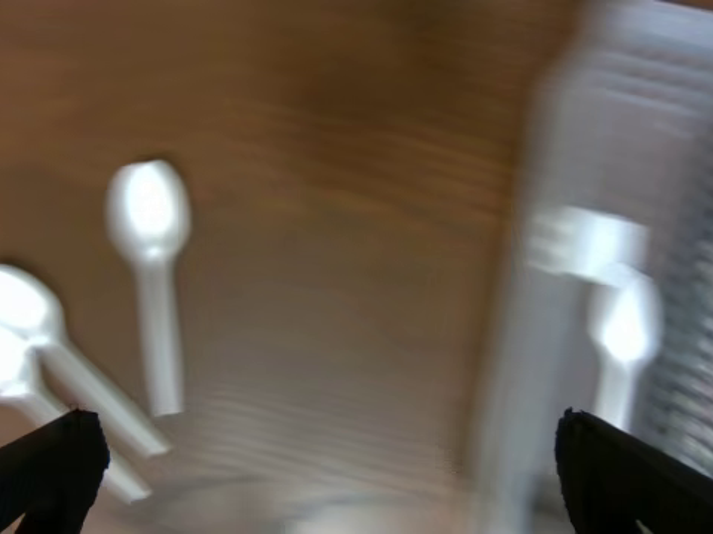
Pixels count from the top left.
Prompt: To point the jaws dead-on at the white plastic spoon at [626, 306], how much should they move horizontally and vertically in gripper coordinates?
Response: right by 207 millimeters, down by 96 millimeters

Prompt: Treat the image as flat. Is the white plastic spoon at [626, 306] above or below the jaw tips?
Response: above

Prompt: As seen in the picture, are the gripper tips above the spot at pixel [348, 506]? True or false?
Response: true

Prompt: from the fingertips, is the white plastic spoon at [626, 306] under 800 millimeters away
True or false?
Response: true

